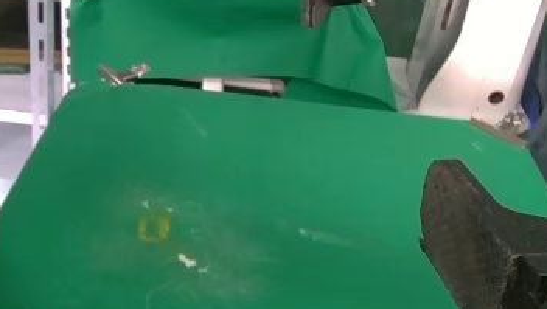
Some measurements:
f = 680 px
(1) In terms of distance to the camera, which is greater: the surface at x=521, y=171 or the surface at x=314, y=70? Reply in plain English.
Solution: Measured from the camera, the farther of the surface at x=521, y=171 and the surface at x=314, y=70 is the surface at x=314, y=70.
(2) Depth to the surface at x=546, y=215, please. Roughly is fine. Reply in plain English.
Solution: The surface at x=546, y=215 appears at a camera distance of 79 cm.
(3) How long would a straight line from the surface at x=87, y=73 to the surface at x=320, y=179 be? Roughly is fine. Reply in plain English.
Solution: The segment joining the surface at x=87, y=73 and the surface at x=320, y=179 has a length of 83 cm.
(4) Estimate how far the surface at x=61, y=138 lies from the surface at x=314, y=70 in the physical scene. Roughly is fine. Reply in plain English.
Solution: From the surface at x=314, y=70 to the surface at x=61, y=138 it is 78 cm.
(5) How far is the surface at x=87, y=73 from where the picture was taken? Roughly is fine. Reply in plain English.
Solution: In camera coordinates, the surface at x=87, y=73 has a depth of 144 cm.
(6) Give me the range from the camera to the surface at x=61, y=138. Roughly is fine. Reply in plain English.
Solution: In this image, the depth of the surface at x=61, y=138 is roughly 78 cm.
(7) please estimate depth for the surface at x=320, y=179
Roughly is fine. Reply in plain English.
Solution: Measured from the camera, the surface at x=320, y=179 is 79 cm away.
